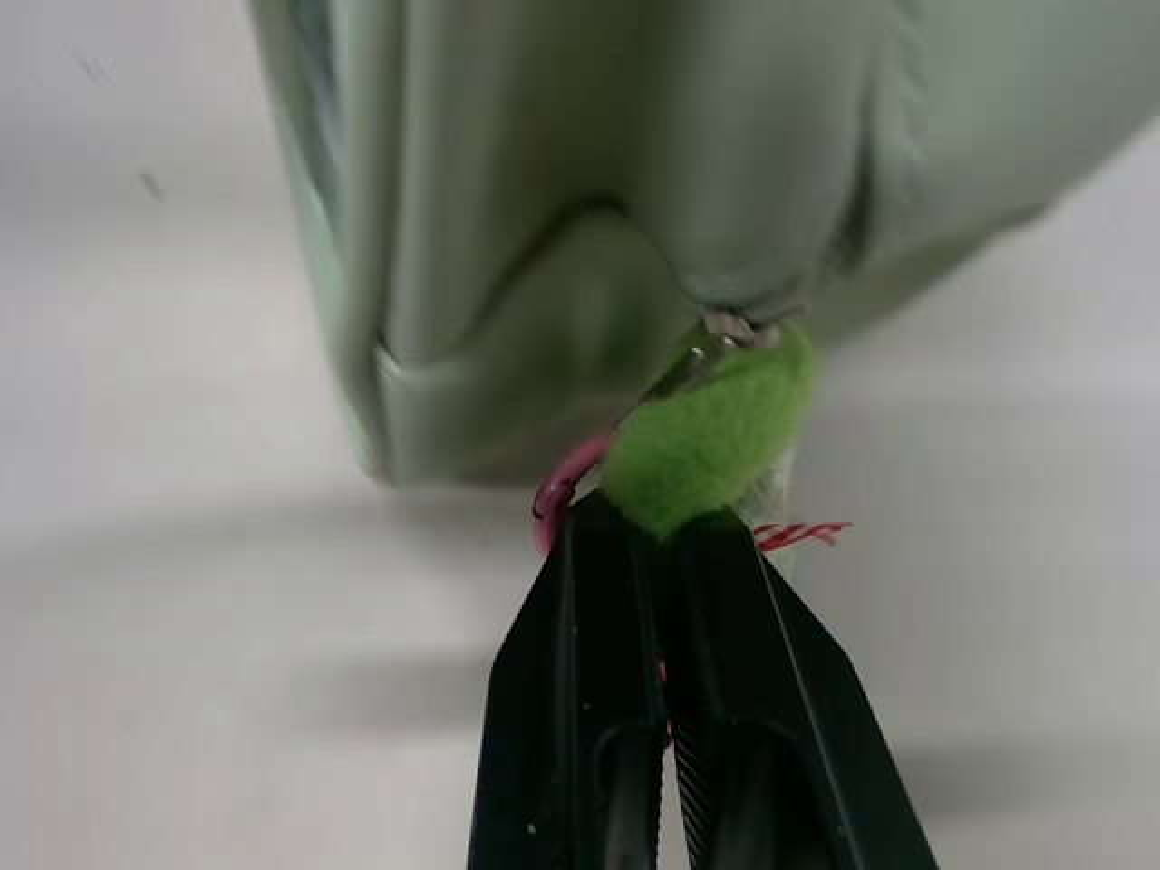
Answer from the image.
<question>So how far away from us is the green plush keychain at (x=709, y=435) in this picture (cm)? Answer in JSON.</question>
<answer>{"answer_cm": 7.4}</answer>
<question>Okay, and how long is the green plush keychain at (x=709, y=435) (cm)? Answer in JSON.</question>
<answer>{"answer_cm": 2.5}</answer>
